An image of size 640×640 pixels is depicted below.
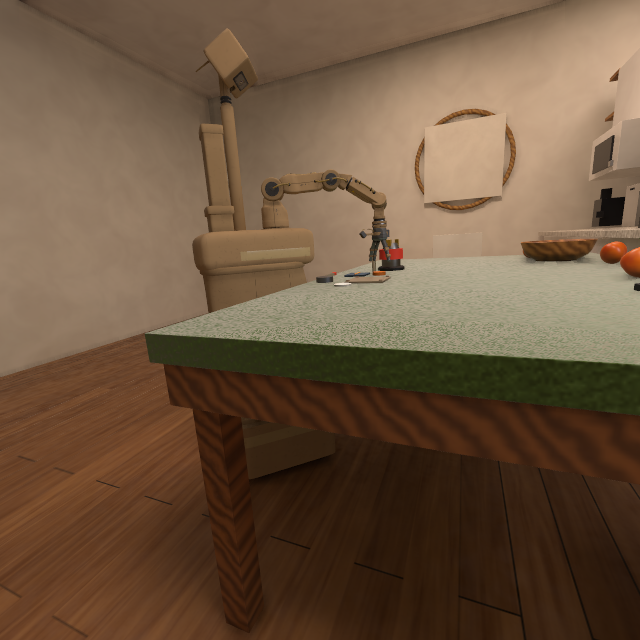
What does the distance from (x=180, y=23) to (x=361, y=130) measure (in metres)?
2.12

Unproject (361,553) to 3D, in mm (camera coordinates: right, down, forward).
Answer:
(124, 696, 1011)

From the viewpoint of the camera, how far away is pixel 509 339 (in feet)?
1.58

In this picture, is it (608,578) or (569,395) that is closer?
(569,395)

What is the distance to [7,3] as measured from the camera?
8.940ft

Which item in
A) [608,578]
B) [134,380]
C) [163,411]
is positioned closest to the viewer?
[608,578]

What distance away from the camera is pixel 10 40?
2750 mm

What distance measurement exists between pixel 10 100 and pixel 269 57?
254.4cm

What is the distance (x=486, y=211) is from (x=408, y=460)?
11.139 feet

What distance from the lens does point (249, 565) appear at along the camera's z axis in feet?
2.66

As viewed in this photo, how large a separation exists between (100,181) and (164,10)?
1.65 metres

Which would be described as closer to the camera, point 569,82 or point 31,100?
point 31,100

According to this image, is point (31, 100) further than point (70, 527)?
Yes

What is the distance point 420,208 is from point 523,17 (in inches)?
77.62

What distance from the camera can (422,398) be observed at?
1.559 ft

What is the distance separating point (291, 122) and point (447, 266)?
3.80m

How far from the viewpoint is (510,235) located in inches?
150.14

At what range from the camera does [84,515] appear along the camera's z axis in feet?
4.03

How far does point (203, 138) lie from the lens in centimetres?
117.2

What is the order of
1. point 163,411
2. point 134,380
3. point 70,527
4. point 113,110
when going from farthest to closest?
point 113,110, point 134,380, point 163,411, point 70,527

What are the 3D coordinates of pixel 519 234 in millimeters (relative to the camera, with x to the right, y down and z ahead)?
(2223, -953, 3779)

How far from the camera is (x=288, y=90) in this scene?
14.389 ft

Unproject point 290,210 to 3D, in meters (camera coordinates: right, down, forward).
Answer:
(-0.414, -1.535, 4.754)
